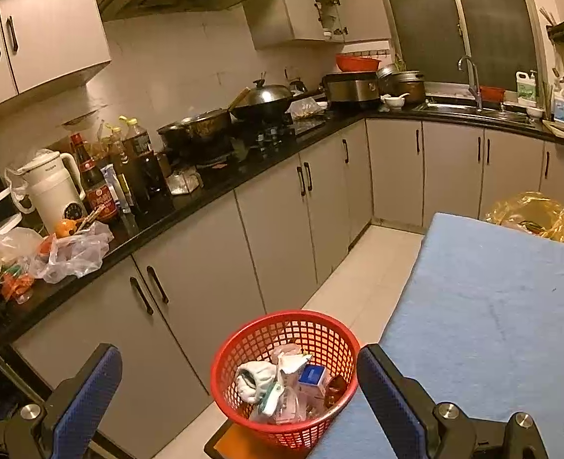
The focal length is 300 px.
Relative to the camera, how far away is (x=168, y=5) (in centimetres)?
103.8

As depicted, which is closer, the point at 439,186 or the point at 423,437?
the point at 423,437

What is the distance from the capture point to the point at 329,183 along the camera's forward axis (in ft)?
4.701

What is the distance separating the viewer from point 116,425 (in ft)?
2.222

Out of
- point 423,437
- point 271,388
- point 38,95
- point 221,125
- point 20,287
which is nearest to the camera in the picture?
point 423,437

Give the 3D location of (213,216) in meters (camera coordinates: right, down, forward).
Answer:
(-0.203, -0.040, 0.891)

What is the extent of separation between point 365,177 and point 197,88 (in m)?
1.077

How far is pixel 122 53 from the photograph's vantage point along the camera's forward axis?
0.997 m

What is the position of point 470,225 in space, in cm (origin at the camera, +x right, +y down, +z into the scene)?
(42.6, -1.9, 59.4)

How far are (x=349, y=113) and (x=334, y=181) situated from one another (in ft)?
1.496

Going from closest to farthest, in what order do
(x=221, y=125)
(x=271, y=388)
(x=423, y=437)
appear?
1. (x=423, y=437)
2. (x=271, y=388)
3. (x=221, y=125)

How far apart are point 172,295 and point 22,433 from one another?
32.22 inches

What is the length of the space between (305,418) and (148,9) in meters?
1.516

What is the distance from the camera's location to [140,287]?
714 millimetres

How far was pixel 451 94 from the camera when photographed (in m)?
1.731

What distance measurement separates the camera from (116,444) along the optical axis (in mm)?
676

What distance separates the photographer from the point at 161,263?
0.767 metres

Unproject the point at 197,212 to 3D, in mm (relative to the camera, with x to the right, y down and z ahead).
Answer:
(-237, -50, 841)

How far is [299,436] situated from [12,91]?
3.254 ft

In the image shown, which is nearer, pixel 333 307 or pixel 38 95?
pixel 38 95

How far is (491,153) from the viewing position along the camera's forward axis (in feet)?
4.297

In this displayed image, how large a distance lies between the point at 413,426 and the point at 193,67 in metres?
1.567

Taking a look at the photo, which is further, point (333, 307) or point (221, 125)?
point (333, 307)
